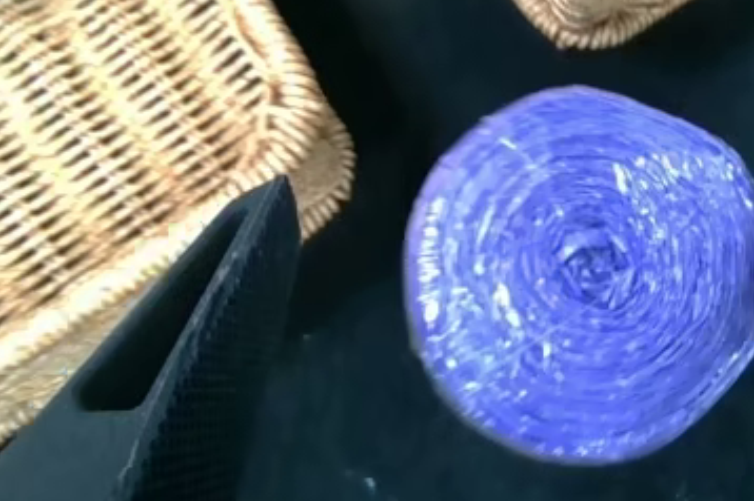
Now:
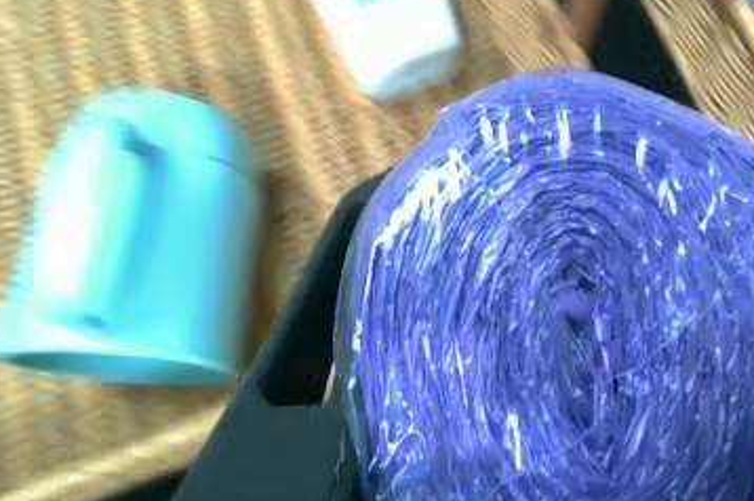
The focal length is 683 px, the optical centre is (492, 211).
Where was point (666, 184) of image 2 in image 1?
moved
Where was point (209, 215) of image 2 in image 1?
out of view
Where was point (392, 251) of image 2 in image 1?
moved
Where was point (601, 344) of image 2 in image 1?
moved
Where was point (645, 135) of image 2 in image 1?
moved
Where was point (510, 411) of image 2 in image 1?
moved
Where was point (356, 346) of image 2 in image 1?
moved
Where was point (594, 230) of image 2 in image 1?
moved
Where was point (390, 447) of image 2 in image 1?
moved
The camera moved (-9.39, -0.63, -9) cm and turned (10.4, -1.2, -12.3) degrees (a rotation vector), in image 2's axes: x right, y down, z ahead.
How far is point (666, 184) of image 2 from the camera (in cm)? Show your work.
In image 1: it moved, so can't triangulate
Depth by eye ~ 7.8 cm
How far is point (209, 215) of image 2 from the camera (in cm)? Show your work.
In image 1: out of view, so can't triangulate
Depth by eye ~ 24.0 cm
